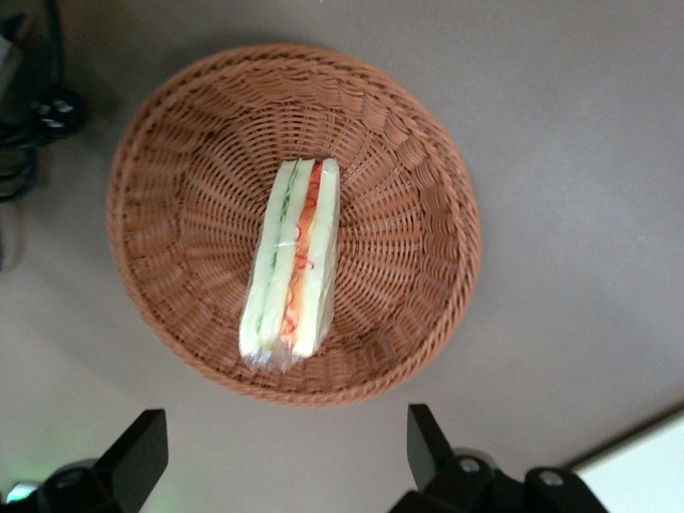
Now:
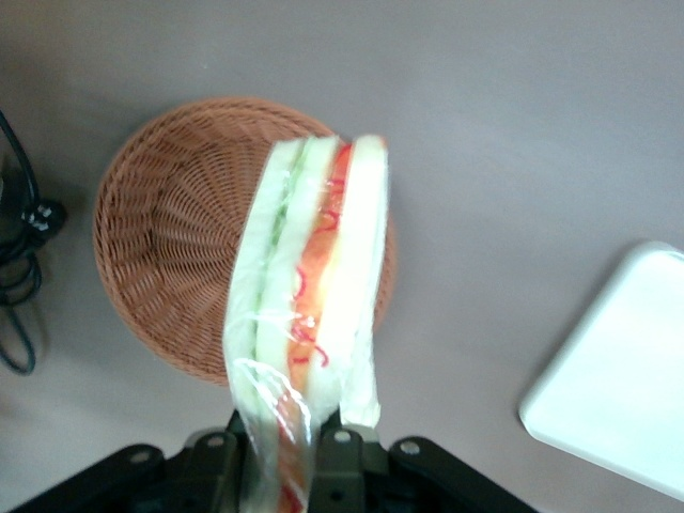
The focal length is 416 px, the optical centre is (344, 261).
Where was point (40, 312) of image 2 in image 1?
[22, 217]
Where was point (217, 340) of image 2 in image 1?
[216, 321]
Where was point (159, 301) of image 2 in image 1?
[165, 258]
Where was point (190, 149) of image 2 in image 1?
[267, 97]
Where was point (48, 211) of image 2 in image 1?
[67, 107]
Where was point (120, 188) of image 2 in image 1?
[166, 115]
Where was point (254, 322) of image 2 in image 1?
moved
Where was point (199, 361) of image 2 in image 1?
[189, 341]
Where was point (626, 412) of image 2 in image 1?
out of view
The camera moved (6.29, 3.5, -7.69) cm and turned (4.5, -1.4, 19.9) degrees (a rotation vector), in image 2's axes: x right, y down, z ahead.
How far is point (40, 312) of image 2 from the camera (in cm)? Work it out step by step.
In image 1: (22, 217)
Lens distortion: small
Corrected for the turn = (22, 217) rotated by (-4.5, 1.4, -19.9) degrees = (46, 358)
Parallax in y = 358 − 312 = 46 px
Pixels from centre = 358 − 261 = 97 px
Depth = (focal length × move down − pixels from centre × move ahead) / parallax = (416 × 3.5 − 97 × (-7.69)) / 46 = (1456 − (-745.93)) / 46 = 2201.93 / 46 = 47.9 cm
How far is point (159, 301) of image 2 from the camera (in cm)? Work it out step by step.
In image 1: (165, 258)
Lens distortion: small
Corrected for the turn = (165, 258) rotated by (-4.5, 1.4, -19.9) degrees = (191, 349)
Parallax in y = 349 − 301 = 48 px
Pixels from centre = 349 − 261 = 88 px
Depth = (focal length × move down − pixels from centre × move ahead) / parallax = (416 × 3.5 − 88 × (-7.69)) / 48 = (1456 − (-676.72)) / 48 = 2132.72 / 48 = 44.4 cm
